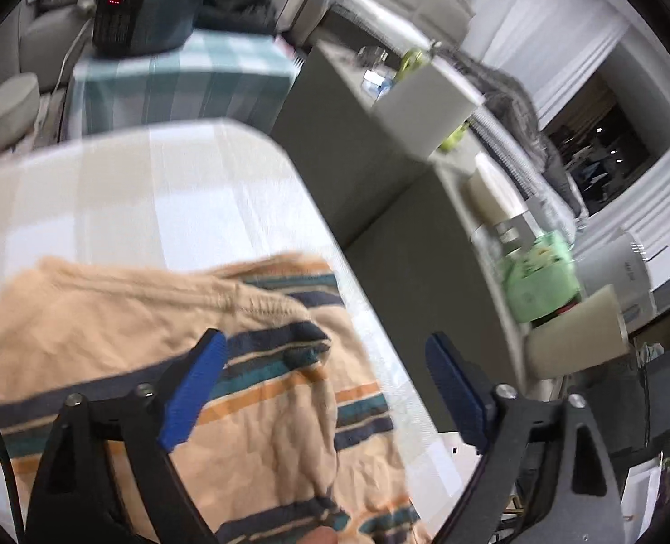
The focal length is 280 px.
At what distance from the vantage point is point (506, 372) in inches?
11.75

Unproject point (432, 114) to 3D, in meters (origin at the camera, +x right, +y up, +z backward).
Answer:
(0.135, 0.211, -0.316)

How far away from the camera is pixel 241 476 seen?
0.137 meters

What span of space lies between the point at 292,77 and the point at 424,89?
0.560 m

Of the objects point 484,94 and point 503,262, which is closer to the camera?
point 503,262

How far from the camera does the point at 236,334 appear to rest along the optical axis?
17.0cm

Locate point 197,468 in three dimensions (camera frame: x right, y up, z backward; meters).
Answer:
(-0.084, -0.125, -0.125)

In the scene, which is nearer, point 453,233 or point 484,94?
point 453,233

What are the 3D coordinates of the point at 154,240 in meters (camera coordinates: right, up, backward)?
(-0.154, 0.025, -0.201)

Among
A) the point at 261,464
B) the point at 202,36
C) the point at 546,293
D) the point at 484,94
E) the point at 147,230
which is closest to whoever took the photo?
the point at 261,464

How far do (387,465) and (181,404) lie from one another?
204 millimetres

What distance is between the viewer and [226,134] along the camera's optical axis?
30.0 centimetres

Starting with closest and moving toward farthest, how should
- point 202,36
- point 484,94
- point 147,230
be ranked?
point 147,230 < point 202,36 < point 484,94

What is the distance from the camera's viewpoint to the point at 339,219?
0.569 metres

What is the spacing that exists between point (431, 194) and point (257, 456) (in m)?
0.400

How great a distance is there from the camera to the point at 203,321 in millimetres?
164

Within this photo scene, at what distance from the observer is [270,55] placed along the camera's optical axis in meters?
0.676

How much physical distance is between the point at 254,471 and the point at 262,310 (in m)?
0.112

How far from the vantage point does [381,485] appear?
0.184 metres

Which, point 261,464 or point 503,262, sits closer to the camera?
point 261,464

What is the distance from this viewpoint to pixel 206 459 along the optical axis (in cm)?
13.1

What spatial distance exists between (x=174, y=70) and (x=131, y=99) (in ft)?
0.443

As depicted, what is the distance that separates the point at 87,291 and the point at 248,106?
2.599 feet
